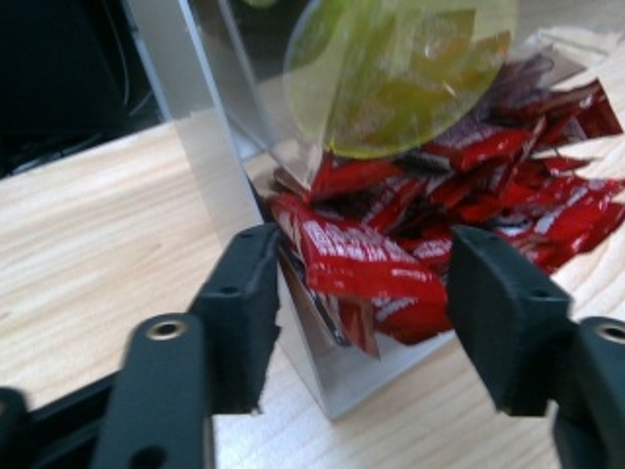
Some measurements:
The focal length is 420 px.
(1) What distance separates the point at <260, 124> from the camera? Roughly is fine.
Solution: I'd say 12 centimeters.
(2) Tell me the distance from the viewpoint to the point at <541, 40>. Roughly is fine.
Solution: That's 11 centimeters.
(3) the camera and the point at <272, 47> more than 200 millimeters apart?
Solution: no
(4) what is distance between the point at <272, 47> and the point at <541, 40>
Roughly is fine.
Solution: 7 centimeters
